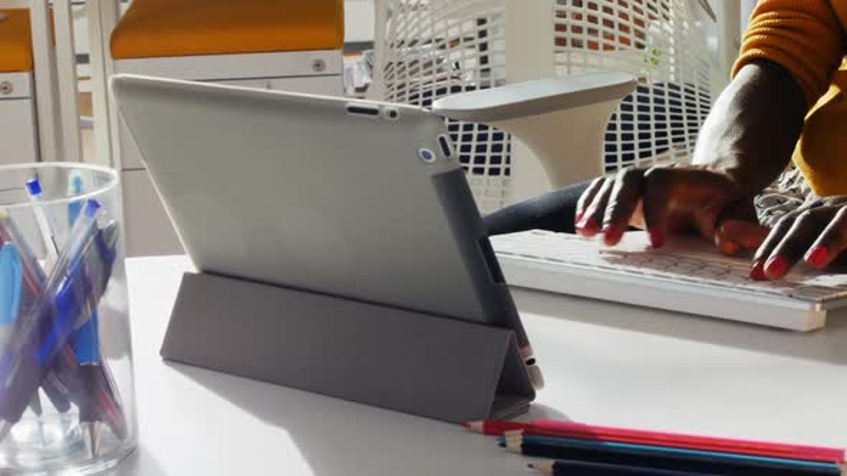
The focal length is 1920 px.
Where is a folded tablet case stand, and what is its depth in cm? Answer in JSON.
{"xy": [348, 349], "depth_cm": 104.8}
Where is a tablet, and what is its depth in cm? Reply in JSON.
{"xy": [319, 195], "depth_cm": 101.4}
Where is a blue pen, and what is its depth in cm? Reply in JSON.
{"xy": [88, 340], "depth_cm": 95.5}
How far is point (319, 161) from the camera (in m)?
1.000
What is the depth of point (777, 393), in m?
1.040
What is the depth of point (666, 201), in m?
1.319
